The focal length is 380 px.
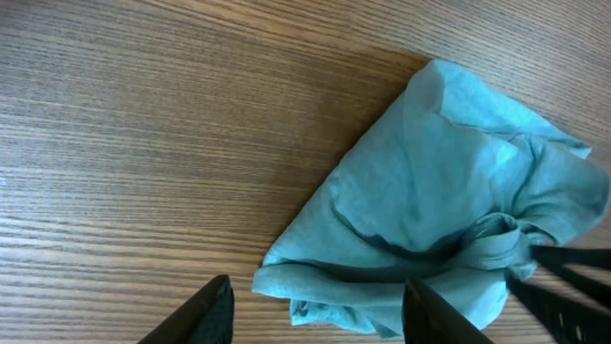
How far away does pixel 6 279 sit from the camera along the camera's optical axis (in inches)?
8.44

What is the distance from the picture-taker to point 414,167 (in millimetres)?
210

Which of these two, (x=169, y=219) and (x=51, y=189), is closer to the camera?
(x=51, y=189)

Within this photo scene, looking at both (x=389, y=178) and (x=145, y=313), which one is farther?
(x=145, y=313)

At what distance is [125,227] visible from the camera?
22.1 centimetres

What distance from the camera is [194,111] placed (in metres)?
0.21

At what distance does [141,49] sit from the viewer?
186 mm

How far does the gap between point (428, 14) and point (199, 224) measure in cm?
18.9

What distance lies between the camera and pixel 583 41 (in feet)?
0.86

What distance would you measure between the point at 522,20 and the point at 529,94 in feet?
0.18

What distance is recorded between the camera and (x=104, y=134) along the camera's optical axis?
198 mm

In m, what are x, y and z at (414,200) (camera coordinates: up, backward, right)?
(-0.017, -0.218, 0.064)

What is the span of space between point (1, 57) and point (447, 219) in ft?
0.80

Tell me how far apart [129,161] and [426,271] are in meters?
0.19

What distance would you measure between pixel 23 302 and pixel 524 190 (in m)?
0.32

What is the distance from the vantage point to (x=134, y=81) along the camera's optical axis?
7.54 inches

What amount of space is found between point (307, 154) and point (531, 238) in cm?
16.1

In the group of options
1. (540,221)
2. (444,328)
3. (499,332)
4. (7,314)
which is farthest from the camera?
(499,332)

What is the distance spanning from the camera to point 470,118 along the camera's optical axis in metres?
0.25

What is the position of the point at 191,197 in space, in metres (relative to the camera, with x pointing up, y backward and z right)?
(-0.015, -0.225, -0.067)

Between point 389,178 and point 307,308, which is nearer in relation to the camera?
point 389,178

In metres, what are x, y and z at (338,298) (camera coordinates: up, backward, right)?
(-0.078, -0.233, 0.021)

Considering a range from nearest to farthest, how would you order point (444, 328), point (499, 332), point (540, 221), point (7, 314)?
point (444, 328) < point (7, 314) < point (540, 221) < point (499, 332)
